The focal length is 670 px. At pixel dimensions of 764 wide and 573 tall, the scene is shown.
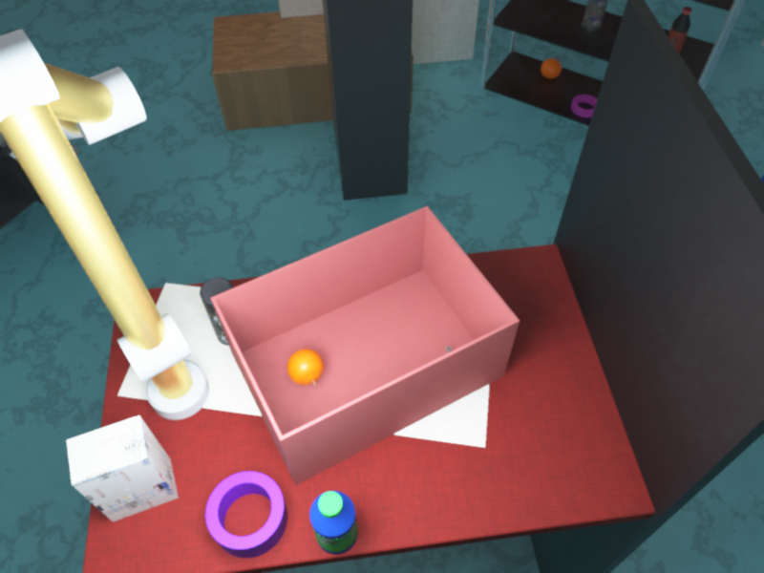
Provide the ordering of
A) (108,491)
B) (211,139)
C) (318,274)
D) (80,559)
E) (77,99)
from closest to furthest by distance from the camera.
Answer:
(77,99)
(108,491)
(318,274)
(80,559)
(211,139)

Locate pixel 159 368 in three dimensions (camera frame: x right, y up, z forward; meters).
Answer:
(-0.319, -0.117, 0.957)

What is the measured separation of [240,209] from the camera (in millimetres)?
2420

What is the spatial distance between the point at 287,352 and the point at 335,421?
10.16 inches

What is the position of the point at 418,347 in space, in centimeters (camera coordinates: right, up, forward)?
(6.3, -10.4, 114.4)

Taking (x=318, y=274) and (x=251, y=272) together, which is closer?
(x=318, y=274)

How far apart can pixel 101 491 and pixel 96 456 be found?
0.056 m

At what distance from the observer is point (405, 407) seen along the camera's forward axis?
998 millimetres

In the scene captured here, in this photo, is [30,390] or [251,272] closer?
[30,390]

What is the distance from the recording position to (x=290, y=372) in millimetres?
1069

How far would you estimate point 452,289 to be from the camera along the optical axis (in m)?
1.148

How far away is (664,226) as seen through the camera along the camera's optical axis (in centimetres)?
85.8

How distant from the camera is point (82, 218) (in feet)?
2.546

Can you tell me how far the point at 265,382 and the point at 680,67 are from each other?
759mm

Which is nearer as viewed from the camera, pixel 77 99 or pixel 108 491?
pixel 77 99

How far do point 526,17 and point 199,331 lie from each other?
2.002 m

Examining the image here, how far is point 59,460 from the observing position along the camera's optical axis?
1.869 metres

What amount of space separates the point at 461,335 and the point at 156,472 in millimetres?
536

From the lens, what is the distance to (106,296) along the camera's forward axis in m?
0.864

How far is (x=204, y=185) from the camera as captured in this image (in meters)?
2.493

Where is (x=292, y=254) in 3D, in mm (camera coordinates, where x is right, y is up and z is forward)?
(-307, 110, 2295)

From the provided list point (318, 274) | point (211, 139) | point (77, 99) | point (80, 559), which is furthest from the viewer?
point (211, 139)

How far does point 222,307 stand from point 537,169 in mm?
1775
